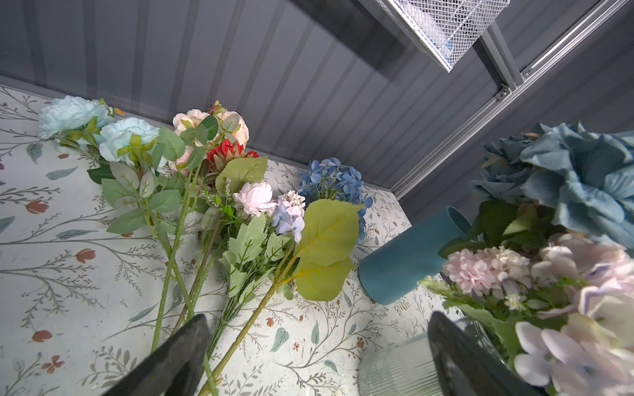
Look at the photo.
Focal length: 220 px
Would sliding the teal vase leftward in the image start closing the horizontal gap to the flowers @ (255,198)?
yes
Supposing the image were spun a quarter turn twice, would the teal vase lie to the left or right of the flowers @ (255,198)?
left
